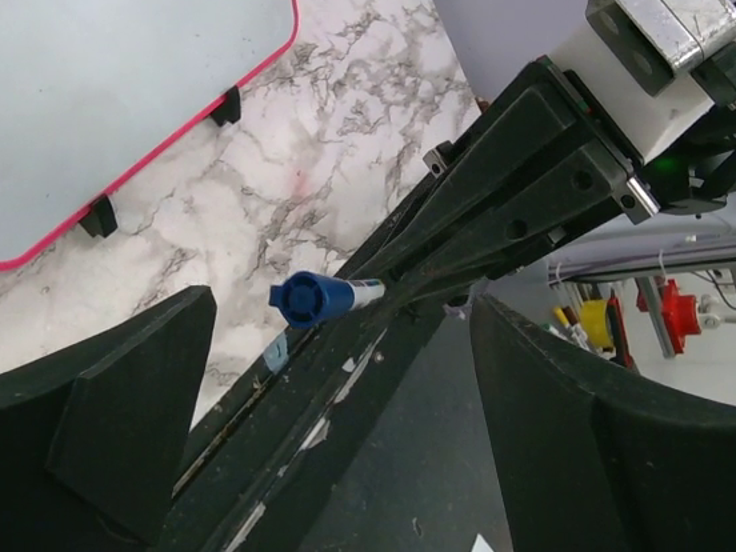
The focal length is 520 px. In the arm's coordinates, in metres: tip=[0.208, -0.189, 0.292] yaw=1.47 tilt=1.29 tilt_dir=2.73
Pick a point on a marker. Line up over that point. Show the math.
Marker: pixel (311, 299)
Going straight down, the gripper lands at: (334, 305)
Error right in the picture ≈ -0.011 m
Error up in the picture ≈ 0.000 m
Picture right, in the arm's axes = (cos(yaw), sin(yaw)) = (cos(1.47), sin(1.47)) = (0.101, 0.995)
Picture up, in the arm's axes = (-sin(yaw), cos(yaw)) = (-0.995, 0.101)
Move = error right * picture right + error up * picture up = -0.011 * (0.101, 0.995) + 0.000 * (-0.995, 0.101) = (-0.001, -0.011) m
Target = tip + move = (0.208, -0.189) + (-0.001, -0.011) = (0.207, -0.200) m
Distance to move = sqrt((-0.001)^2 + (-0.011)^2) = 0.011 m
Already lined up (within 0.02 m)? 0.011 < 0.02, so yes
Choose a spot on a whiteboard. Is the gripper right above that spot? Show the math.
Whiteboard: pixel (90, 34)
Going straight down, the gripper lands at: (334, 305)
Error right in the picture ≈ -0.022 m
Error up in the picture ≈ 0.183 m
Picture right, in the arm's axes = (cos(yaw), sin(yaw)) = (cos(1.47), sin(1.47)) = (0.101, 0.995)
Picture up, in the arm's axes = (-sin(yaw), cos(yaw)) = (-0.995, 0.101)
Move = error right * picture right + error up * picture up = -0.022 * (0.101, 0.995) + 0.183 * (-0.995, 0.101) = (-0.184, -0.003) m
Target = tip + move = (0.208, -0.189) + (-0.184, -0.003) = (0.024, -0.192) m
Distance to move = sqrt((-0.184)^2 + (-0.003)^2) = 0.184 m
Lined up (within 0.02 m)? 0.184 >= 0.02, so no
